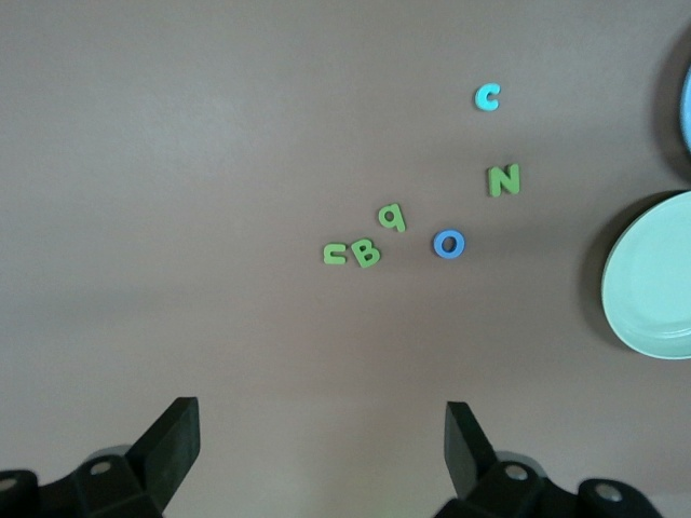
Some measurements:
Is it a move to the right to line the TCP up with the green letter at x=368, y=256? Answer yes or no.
Yes
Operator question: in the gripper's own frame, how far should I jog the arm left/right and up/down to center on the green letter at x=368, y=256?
1.3 inches right, 1.7 inches up
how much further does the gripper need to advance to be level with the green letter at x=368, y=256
12.4 inches
